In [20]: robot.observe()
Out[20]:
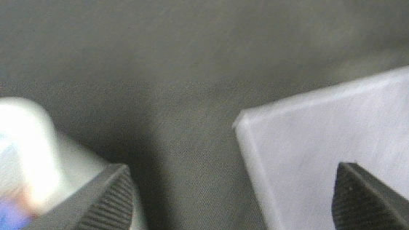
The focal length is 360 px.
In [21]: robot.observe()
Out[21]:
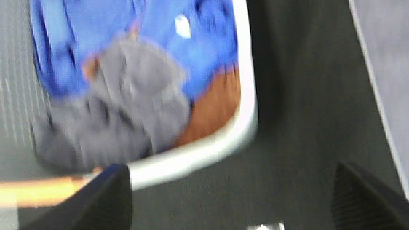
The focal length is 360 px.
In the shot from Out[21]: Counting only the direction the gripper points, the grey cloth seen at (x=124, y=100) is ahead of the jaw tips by 284 mm.
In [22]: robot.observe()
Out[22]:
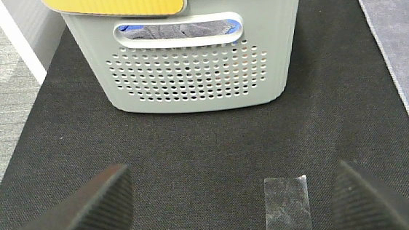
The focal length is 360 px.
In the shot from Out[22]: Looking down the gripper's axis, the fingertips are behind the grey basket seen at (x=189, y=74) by 275 mm.
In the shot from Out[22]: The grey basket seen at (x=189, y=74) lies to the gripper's left.
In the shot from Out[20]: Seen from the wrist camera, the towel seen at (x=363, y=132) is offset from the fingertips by 155 mm to the right.
